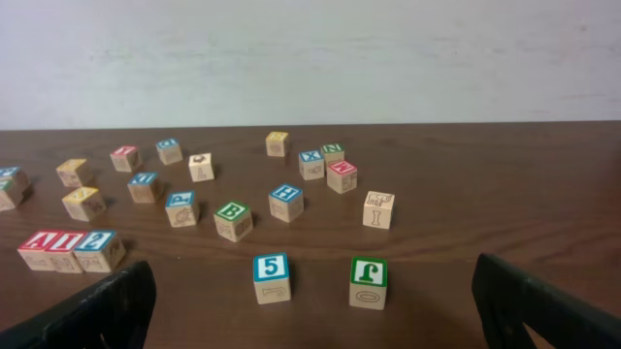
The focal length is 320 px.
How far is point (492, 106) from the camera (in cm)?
58.7
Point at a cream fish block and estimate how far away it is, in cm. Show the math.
Position in the image: (84, 204)
Edges: (76, 189), (93, 218)
Size in the image = sqrt((93 - 76)^2 + (218 - 189)^2) = 34 px
Actual size ≈ 4.4 cm
Distance from the camera = focal length * actual size / size in the image = 320 * 4.4 / 34 = 41.4 cm
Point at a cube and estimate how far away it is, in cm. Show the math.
Position in the image: (285, 198)
Edges: (286, 184), (286, 221)
Size in the image = 221 - 184 = 37 px
Actual size ≈ 4.4 cm
Distance from the camera = focal length * actual size / size in the image = 320 * 4.4 / 37 = 38.1 cm
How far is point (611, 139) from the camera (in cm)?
51.6
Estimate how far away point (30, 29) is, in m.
0.562
